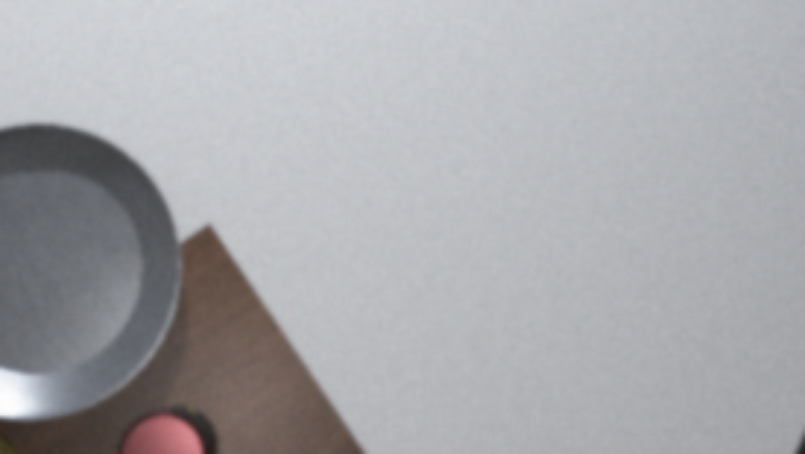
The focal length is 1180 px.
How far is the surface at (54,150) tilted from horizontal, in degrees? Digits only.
29

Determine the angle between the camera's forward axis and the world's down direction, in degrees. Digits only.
8

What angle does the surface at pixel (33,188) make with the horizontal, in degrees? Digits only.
0

